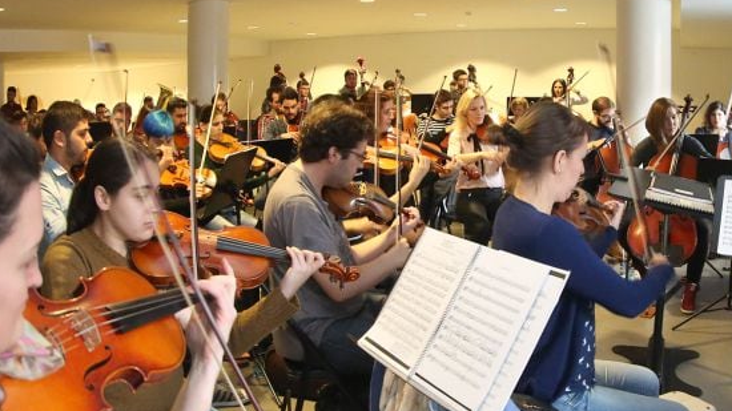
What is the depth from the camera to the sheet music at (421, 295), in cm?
208.2
